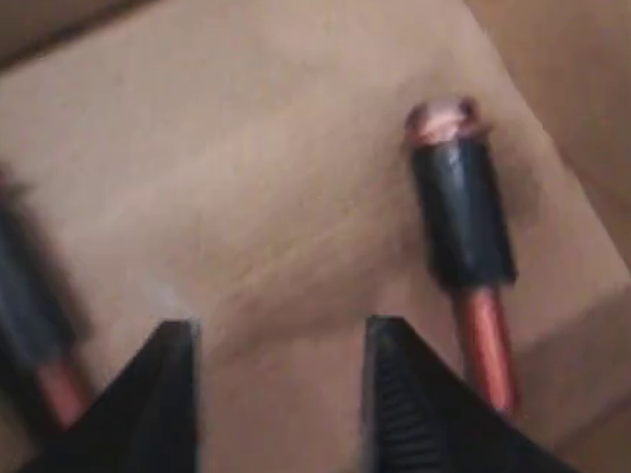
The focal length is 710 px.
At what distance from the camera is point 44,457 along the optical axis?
3.07 inches

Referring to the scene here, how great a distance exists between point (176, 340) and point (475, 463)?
48 millimetres

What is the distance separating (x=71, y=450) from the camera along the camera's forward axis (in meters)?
0.080

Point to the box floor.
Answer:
(247,169)

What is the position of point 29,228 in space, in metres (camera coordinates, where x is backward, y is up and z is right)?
(-0.159, 0.002, -0.064)

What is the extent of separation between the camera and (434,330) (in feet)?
0.587

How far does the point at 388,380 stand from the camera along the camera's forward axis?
3.98 inches

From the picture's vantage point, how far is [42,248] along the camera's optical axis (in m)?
0.160

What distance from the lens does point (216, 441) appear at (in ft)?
0.547

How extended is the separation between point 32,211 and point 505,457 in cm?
11.9

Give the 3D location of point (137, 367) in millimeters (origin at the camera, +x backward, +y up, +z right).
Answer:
(-98, -18, -24)

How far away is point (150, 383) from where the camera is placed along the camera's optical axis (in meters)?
0.093

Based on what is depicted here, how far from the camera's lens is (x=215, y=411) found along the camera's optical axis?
16.7cm
